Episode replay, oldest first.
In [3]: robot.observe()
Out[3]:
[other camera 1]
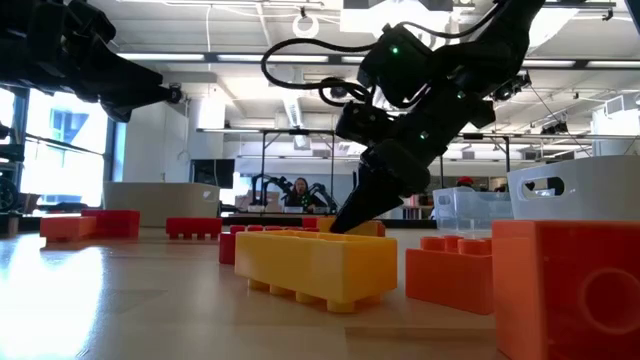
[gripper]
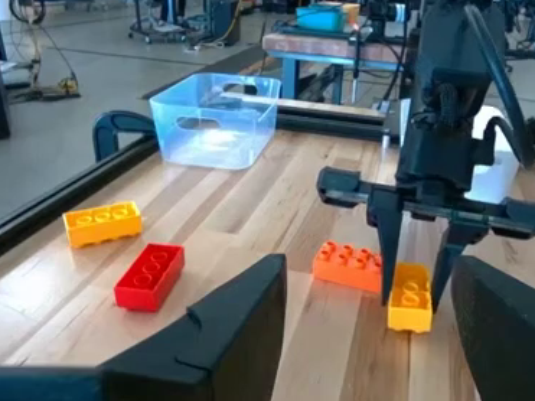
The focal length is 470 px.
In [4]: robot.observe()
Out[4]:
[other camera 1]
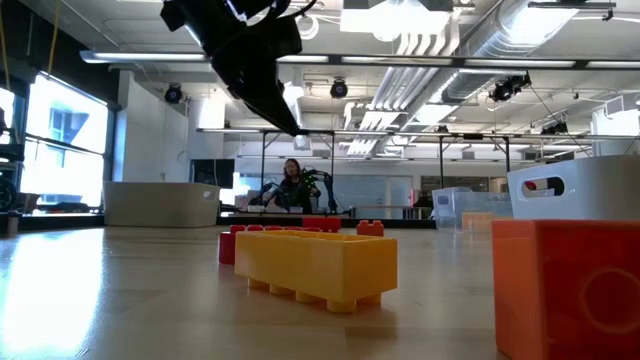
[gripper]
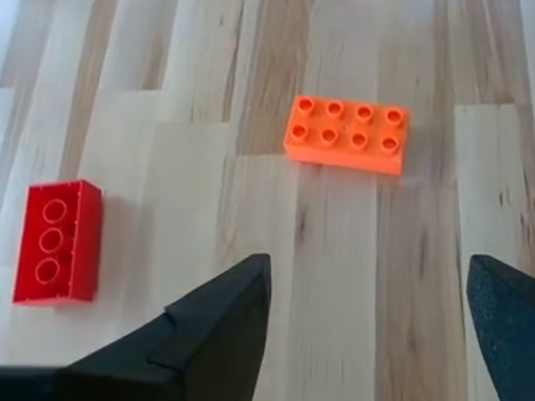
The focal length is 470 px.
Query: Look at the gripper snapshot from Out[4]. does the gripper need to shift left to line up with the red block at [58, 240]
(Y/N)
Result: Y
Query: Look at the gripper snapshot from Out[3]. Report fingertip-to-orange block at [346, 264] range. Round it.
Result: 12 inches
